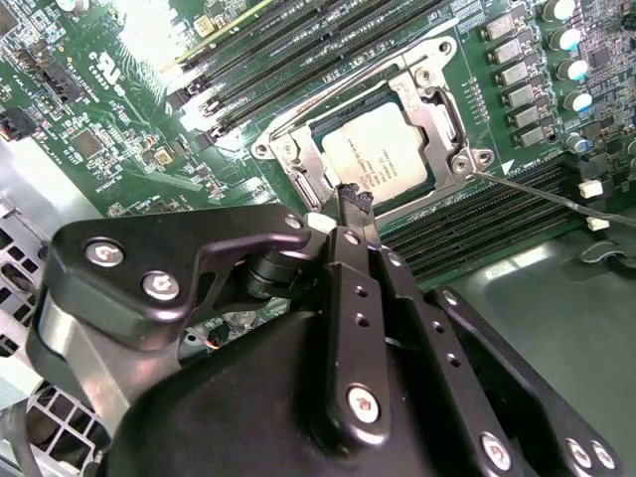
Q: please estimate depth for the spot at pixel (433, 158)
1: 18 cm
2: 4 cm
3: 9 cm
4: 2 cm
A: 1
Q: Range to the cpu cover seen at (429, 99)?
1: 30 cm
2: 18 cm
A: 2
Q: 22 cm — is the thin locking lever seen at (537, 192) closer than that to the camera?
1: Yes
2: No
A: 1
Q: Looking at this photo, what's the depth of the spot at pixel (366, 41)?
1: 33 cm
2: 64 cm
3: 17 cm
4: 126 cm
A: 3
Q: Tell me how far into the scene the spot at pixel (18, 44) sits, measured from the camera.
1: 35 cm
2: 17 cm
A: 2
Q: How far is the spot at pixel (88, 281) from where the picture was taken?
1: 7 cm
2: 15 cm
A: 1
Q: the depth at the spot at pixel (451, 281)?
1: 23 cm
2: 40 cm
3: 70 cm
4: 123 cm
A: 1
